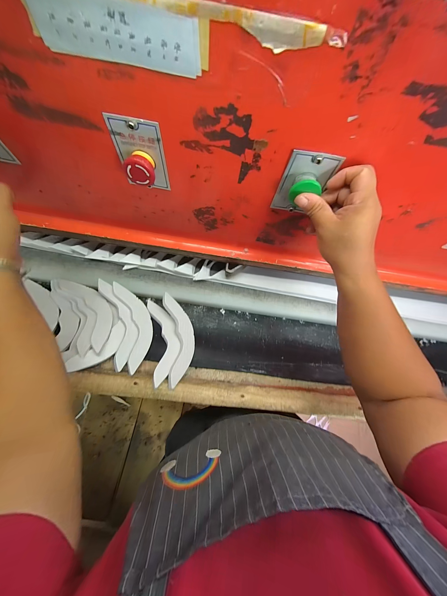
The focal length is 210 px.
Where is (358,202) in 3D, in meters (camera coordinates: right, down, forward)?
(0.150, -0.106, 0.232)

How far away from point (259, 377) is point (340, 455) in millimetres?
243

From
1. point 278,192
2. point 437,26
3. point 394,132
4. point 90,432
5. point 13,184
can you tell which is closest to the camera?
point 437,26

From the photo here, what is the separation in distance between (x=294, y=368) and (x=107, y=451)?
1127mm

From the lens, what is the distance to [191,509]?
17.9cm

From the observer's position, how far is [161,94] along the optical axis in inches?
8.03

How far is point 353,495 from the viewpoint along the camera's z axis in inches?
6.66

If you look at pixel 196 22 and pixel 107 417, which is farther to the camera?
pixel 107 417

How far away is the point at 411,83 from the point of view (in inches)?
6.94

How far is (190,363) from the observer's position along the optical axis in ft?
1.416

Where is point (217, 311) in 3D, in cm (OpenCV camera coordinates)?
(-1.3, 3.1, 50.6)

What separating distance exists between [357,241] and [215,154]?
198mm

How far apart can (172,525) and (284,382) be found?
0.330 meters

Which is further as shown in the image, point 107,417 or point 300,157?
point 107,417

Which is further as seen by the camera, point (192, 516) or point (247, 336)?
point (247, 336)

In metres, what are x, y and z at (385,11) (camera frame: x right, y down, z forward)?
(0.111, -0.197, 0.145)

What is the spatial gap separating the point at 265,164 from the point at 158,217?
8.10 inches

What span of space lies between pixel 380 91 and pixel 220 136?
15.0 cm

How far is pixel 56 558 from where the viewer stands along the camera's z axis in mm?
171

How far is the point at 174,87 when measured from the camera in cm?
19.8

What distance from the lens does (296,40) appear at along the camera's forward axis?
160 mm

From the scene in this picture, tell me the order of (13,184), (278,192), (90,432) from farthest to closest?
(90,432) > (13,184) > (278,192)

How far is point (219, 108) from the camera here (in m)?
0.210
